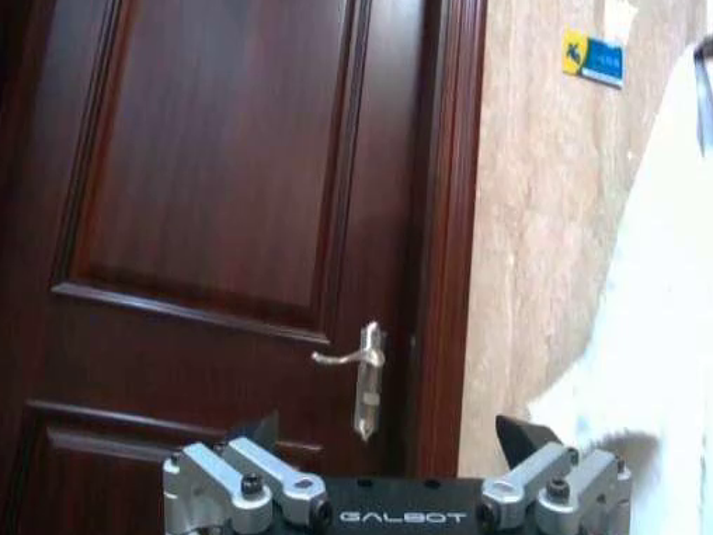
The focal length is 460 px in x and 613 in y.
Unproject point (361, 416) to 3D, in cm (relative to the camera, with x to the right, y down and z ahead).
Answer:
(1.0, 18.3, 74.3)

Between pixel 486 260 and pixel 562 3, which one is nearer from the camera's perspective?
pixel 486 260

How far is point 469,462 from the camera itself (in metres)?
0.677

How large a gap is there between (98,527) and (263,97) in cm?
57.0

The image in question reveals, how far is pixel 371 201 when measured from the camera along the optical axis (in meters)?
0.811

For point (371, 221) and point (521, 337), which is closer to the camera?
point (521, 337)

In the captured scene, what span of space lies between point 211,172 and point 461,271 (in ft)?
1.411

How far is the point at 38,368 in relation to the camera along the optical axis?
0.687 m

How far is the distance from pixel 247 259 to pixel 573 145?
579 millimetres

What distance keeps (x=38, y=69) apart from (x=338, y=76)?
490 mm

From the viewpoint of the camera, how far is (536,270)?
74.1 centimetres

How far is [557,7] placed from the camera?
82.2cm

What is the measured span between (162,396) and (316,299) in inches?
10.47

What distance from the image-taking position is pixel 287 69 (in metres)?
0.820

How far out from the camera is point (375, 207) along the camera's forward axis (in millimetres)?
811

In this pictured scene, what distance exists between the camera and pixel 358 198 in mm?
808

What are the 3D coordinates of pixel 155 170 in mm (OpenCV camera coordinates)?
(-329, -119, 757)

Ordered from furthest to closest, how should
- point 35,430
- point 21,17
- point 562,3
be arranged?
point 562,3 → point 21,17 → point 35,430

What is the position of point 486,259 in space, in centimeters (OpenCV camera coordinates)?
(21.1, -1.0, 72.9)

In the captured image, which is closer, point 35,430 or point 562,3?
point 35,430

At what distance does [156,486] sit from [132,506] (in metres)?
0.039

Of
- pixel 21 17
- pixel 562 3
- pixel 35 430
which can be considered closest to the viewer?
pixel 35 430

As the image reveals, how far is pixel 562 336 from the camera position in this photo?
0.731m
